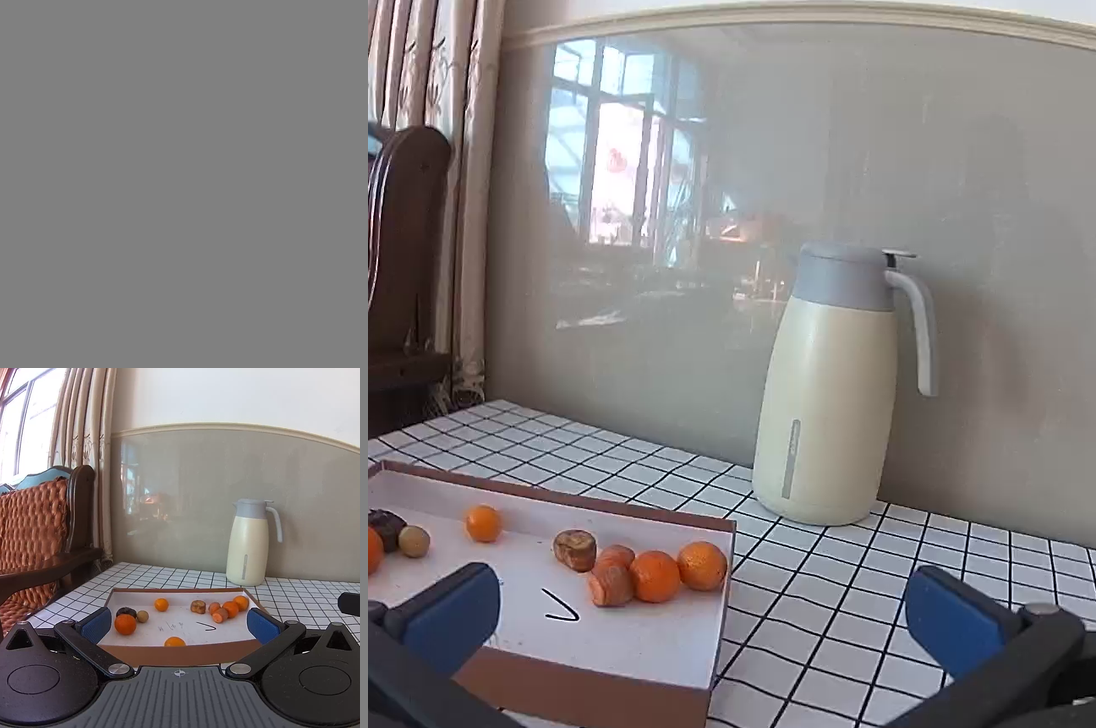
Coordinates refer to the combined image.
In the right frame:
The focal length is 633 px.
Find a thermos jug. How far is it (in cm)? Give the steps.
Pixel: (825, 388)
Edges: (823, 526), (878, 247)
Size in pixels = √((878 - 823)² + (526 - 247)²) = 284 px
True size ≈ 27.5 cm
Depth = focal length × true size / size in pixels = 633 × 27.5 / 284 = 61.3 cm
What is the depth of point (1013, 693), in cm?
6.5
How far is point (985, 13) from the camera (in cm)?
54.6
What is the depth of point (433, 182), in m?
0.821
